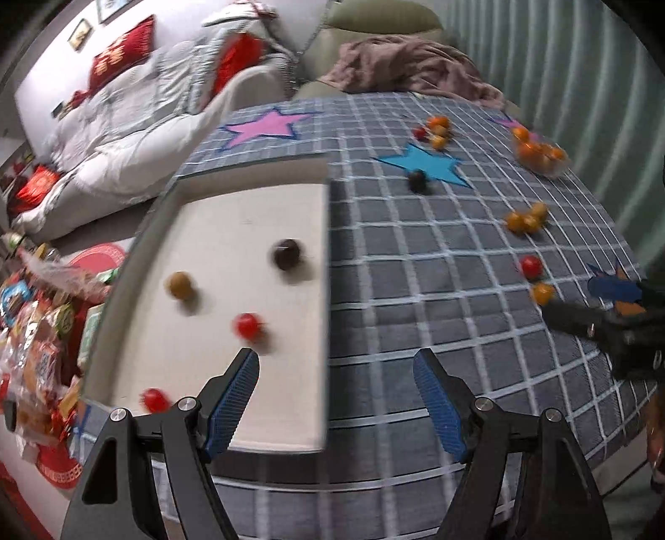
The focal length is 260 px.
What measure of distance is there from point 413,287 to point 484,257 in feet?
0.274

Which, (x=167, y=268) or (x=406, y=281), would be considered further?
(x=167, y=268)

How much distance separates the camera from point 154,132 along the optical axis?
0.898 meters

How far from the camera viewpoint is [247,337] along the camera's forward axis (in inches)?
6.63

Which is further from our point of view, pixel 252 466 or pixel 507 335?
pixel 507 335

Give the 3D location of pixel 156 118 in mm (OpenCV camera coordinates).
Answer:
(-1095, -969, 1138)

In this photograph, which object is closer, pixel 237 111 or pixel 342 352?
pixel 342 352

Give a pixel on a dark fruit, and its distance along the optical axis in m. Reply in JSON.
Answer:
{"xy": [286, 254], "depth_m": 0.201}

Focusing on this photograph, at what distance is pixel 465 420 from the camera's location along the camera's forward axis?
62mm

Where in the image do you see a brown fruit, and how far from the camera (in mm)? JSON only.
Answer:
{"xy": [179, 284], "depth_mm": 189}

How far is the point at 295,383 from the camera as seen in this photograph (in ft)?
0.523

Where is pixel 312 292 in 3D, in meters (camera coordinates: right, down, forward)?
(-0.016, 0.018, 0.201)

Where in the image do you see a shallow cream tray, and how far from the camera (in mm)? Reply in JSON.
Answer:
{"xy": [282, 389], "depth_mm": 157}

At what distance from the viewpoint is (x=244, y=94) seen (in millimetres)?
753

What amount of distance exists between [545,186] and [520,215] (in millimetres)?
167

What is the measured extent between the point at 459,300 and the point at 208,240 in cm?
24.5

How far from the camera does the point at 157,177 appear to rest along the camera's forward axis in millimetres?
978

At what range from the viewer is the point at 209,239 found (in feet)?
0.817

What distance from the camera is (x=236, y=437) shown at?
13.7cm

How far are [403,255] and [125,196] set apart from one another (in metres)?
1.482

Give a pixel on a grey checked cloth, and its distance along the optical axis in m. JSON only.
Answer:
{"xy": [417, 290], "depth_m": 0.197}
